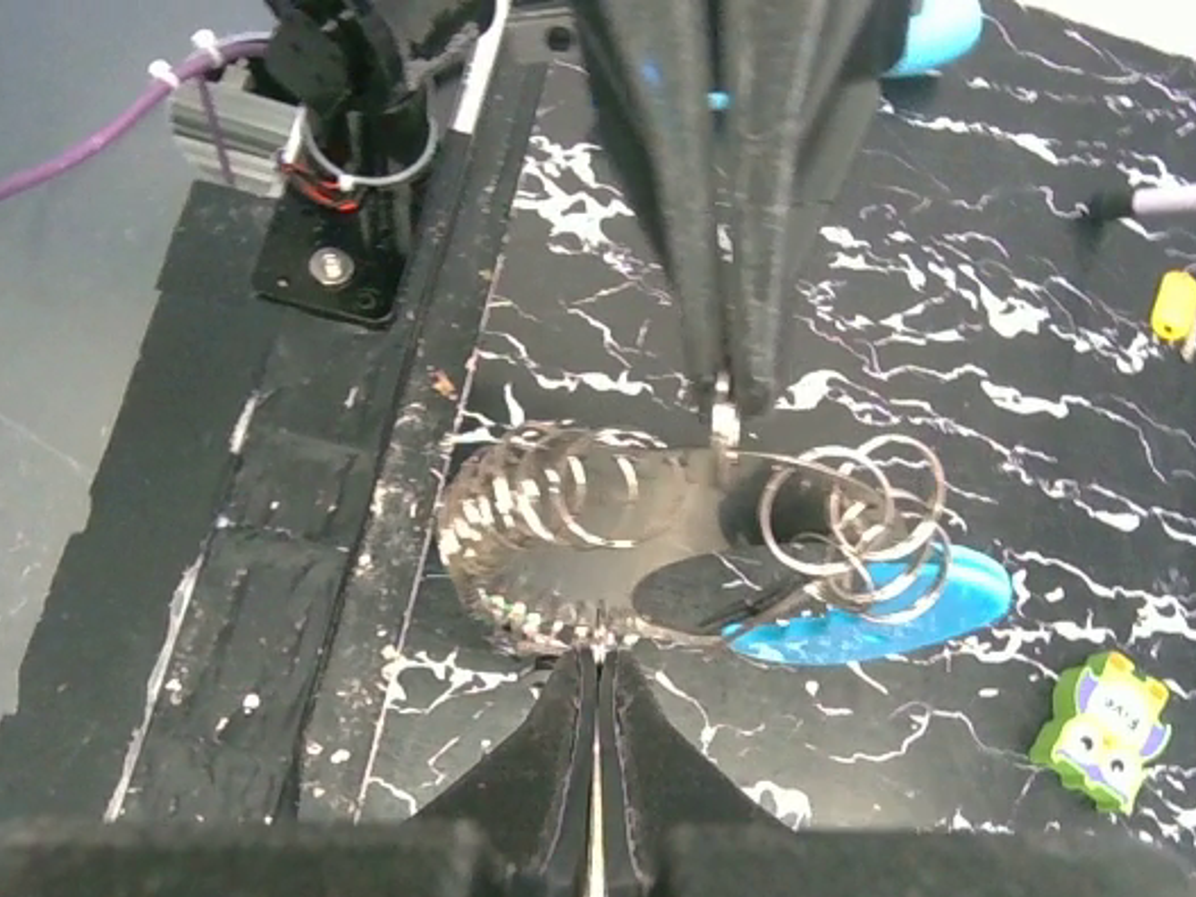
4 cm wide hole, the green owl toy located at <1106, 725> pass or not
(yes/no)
no
